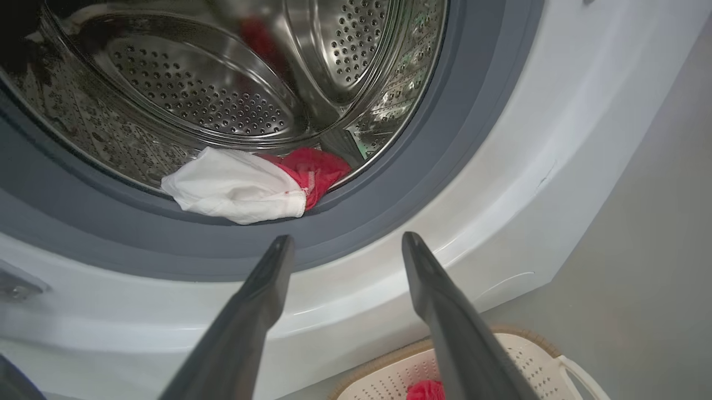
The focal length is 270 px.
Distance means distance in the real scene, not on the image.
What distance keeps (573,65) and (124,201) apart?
0.359 meters

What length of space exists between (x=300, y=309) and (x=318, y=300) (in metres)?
0.021

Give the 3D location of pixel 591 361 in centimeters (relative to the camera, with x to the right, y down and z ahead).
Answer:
(37.3, 23.3, 41.2)

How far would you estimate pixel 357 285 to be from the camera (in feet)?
0.960

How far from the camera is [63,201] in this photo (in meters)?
0.180

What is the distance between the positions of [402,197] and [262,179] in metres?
0.130

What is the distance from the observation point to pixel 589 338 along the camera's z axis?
0.433 meters

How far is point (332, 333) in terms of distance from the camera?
1.018 ft

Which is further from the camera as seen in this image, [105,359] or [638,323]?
[638,323]

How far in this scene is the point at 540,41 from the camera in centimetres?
16.2

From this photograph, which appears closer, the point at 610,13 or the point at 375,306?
the point at 610,13

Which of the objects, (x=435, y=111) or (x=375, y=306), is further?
(x=375, y=306)

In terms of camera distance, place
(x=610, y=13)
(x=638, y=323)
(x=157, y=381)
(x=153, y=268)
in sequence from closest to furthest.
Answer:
(x=610, y=13) < (x=153, y=268) < (x=157, y=381) < (x=638, y=323)

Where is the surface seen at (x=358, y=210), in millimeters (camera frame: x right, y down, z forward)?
(2, -4, 239)

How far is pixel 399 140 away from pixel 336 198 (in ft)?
0.257

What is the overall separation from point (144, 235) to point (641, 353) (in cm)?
68.6

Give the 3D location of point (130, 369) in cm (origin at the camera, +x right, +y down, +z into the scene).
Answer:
(-20.7, 14.2, 23.9)

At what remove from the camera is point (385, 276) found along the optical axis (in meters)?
0.293

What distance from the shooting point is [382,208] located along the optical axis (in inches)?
9.00

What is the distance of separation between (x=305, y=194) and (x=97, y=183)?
0.169 meters

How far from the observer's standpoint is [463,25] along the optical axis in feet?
0.496

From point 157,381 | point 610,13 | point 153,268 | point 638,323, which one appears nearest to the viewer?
point 610,13

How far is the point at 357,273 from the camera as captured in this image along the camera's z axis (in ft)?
0.915
